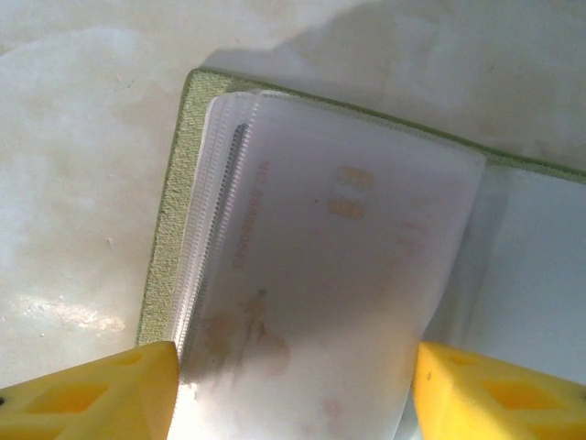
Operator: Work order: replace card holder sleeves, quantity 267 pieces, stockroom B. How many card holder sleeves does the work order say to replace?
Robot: The work order says to replace 267 pieces.
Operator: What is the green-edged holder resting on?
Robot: A pale, mottled surface
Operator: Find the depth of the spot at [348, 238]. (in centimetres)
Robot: Approximately 8.6cm.
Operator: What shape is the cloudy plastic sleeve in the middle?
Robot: Roughly rectangular
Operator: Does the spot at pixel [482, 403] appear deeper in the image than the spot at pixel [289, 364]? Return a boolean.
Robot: False
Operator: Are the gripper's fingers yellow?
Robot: Yes, both gripper fingers are yellow.
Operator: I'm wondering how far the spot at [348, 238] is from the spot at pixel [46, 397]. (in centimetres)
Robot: Around 6.8cm.
